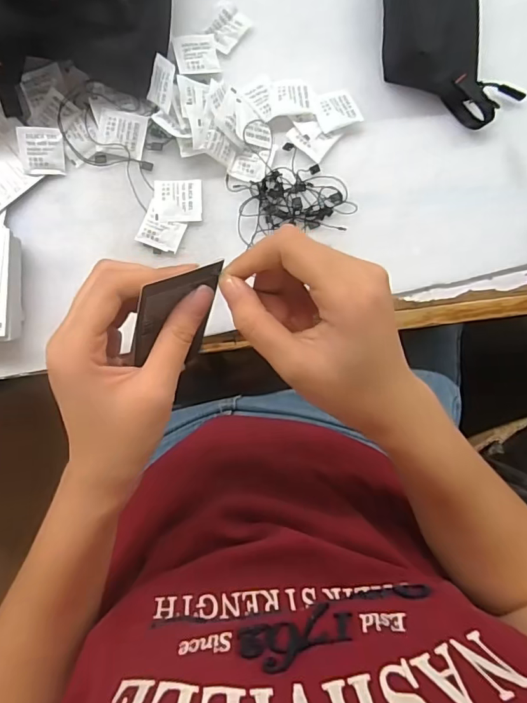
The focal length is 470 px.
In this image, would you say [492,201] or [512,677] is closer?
[512,677]

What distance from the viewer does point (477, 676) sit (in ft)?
0.738

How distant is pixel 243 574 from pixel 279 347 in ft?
0.526

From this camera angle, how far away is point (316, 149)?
1.376 ft

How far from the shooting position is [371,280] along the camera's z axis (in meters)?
0.219

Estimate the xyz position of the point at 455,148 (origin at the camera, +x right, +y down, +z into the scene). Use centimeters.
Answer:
(17.6, -18.8, 43.4)

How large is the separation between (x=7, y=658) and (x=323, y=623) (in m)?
0.186

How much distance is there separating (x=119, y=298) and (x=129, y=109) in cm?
27.0

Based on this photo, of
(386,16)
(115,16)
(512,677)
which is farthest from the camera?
(386,16)

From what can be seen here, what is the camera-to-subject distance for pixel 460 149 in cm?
43.6

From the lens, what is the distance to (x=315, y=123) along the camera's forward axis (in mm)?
416

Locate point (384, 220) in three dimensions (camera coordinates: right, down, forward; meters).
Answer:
(0.110, -0.121, 0.432)

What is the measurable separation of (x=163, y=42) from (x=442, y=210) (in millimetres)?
294

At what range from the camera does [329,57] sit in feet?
1.391

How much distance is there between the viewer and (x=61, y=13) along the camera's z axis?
1.130 feet

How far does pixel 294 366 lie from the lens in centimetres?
23.3

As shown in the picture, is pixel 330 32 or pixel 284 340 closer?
pixel 284 340

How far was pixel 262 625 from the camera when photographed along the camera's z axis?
24.9 cm

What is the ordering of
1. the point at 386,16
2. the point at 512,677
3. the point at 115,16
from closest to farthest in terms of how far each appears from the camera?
the point at 512,677 → the point at 115,16 → the point at 386,16

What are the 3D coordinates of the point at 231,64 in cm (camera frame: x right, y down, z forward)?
(-3.0, -27.1, 41.8)

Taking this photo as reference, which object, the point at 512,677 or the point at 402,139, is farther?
the point at 402,139

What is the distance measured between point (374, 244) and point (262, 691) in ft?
1.109

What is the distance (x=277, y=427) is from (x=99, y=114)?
1.051ft
